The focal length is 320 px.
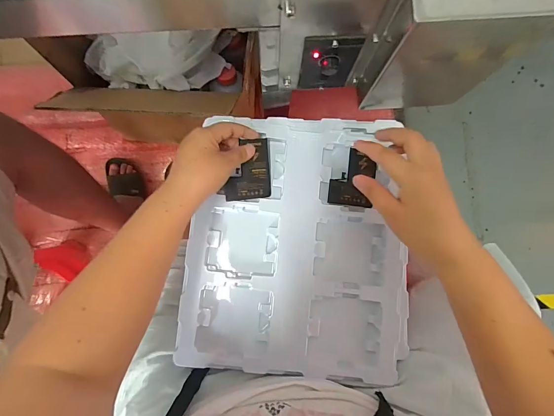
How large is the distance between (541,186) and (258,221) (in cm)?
107.7

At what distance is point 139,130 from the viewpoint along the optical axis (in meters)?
0.810

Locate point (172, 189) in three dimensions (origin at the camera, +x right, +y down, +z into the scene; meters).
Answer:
(-0.105, -0.019, 0.324)

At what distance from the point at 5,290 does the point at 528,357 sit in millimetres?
601

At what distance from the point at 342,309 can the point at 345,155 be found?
203 mm

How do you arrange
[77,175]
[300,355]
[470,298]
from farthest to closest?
[77,175] → [300,355] → [470,298]

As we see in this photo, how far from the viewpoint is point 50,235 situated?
93.4cm

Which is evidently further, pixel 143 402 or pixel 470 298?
pixel 143 402

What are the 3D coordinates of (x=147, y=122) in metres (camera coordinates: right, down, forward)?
(-0.318, -0.210, 0.786)

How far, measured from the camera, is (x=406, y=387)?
40.7cm

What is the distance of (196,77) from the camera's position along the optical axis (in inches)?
27.88

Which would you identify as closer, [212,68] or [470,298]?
[470,298]

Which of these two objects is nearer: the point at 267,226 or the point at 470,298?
the point at 470,298

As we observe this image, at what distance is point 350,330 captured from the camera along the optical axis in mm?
414

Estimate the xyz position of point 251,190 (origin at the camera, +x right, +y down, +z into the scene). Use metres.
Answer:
(-0.033, -0.023, 0.417)

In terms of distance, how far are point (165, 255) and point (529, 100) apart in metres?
1.247

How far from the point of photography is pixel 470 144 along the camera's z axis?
3.338 feet

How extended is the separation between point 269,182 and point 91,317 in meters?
0.258

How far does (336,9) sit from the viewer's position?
17.32 inches

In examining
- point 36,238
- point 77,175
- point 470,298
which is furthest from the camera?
point 36,238

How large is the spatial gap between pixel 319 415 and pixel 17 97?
125.7 cm

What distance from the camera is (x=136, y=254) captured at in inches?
10.59

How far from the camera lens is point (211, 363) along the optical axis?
398mm
